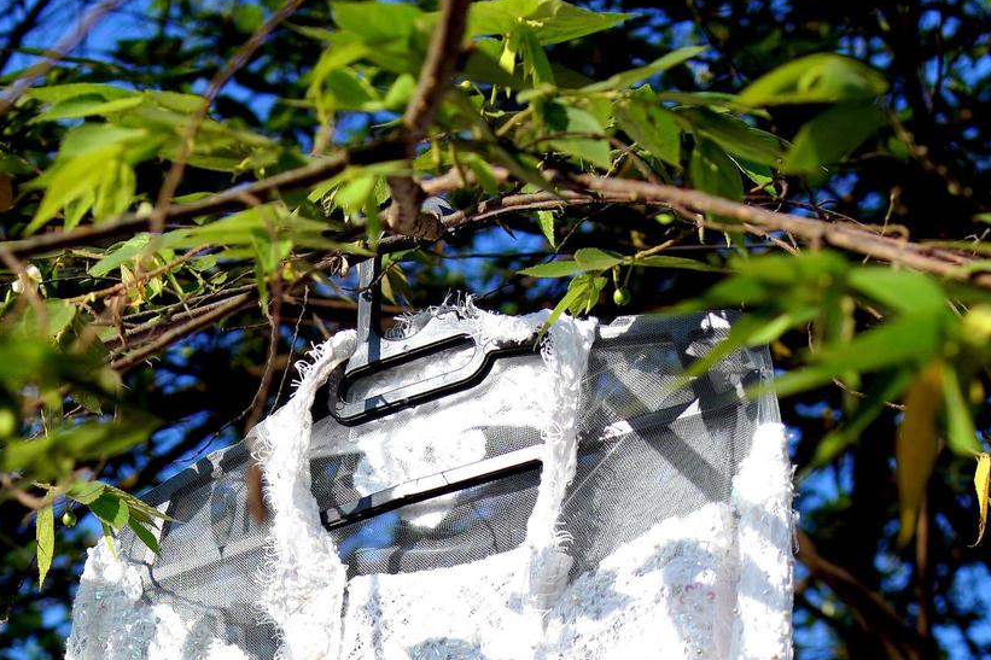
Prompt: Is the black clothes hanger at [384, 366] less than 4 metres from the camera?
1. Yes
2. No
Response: 1. Yes

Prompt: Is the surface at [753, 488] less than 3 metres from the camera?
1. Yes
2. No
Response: 1. Yes

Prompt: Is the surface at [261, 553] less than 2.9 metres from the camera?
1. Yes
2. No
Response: 1. Yes

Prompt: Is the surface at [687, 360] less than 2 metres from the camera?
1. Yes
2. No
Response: 1. Yes

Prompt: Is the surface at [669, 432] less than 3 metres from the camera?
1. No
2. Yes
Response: 2. Yes

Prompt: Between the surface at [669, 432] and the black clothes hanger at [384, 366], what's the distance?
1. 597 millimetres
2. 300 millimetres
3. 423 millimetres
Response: 2. 300 millimetres

